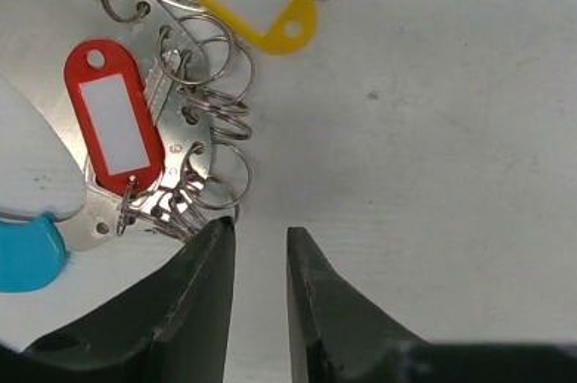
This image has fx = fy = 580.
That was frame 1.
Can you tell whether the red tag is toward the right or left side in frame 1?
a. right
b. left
b

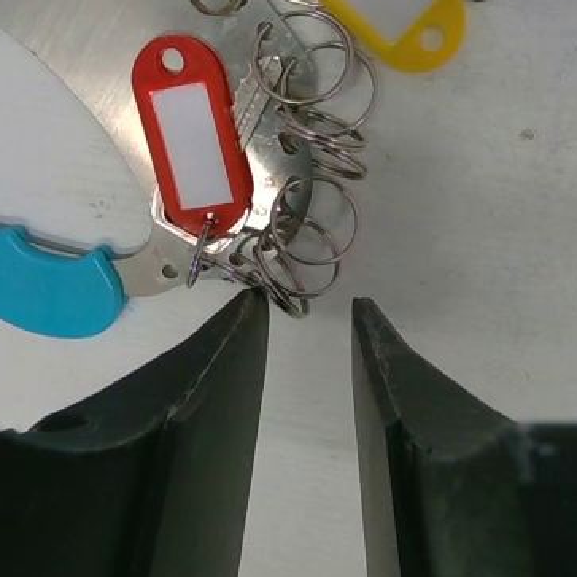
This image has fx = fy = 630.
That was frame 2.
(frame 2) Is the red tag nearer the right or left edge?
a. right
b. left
b

